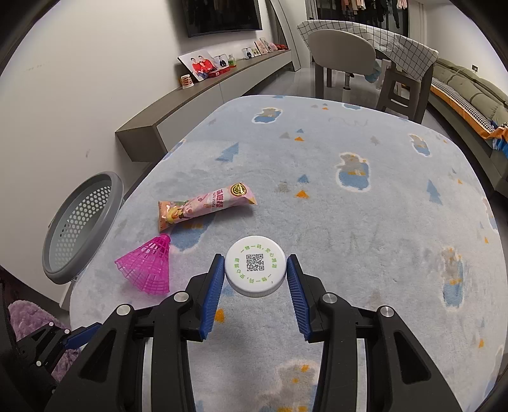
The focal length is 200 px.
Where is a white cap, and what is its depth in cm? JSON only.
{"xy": [254, 265], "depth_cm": 11.5}
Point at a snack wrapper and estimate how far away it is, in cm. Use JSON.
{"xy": [235, 195], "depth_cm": 22.1}
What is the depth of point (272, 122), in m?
0.367
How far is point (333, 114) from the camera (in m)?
0.372
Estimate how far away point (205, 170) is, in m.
0.298
